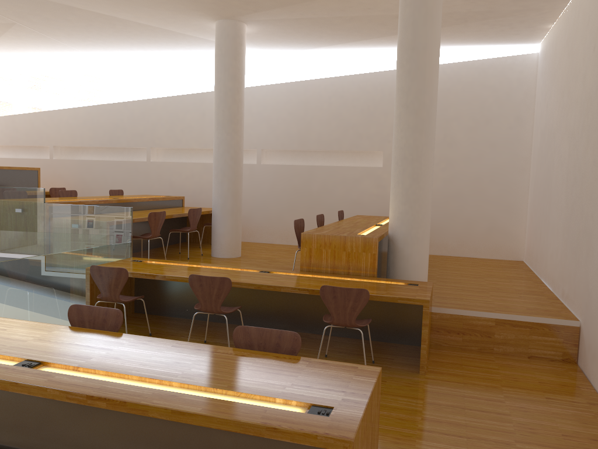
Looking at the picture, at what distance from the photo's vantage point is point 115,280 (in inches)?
178

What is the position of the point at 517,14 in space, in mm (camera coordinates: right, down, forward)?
(2607, -2502, 6190)

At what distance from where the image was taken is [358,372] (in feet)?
8.05

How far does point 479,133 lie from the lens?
801 cm

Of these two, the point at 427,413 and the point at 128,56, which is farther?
the point at 128,56

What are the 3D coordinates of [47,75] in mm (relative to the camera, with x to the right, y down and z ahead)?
(-5018, -2959, 10312)

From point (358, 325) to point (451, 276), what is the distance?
111 inches

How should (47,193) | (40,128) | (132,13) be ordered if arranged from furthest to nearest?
(40,128) > (47,193) > (132,13)

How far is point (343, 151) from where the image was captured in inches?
347

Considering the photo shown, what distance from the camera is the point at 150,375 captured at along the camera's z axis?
2329 mm

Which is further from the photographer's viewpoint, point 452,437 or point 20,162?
point 20,162

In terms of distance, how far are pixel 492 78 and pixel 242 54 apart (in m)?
3.80

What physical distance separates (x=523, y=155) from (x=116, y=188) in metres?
7.21

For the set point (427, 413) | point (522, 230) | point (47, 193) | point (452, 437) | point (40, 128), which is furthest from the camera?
point (40, 128)

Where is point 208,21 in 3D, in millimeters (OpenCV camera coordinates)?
(-1257, -2819, 7215)

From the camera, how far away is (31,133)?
1037 centimetres

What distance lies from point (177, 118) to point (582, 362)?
24.7ft

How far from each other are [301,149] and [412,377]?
5.46 m

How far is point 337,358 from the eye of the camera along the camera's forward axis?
441 centimetres

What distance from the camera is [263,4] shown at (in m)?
6.31

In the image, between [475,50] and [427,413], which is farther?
[475,50]

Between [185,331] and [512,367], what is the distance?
2.97 meters

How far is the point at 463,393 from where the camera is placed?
376 centimetres
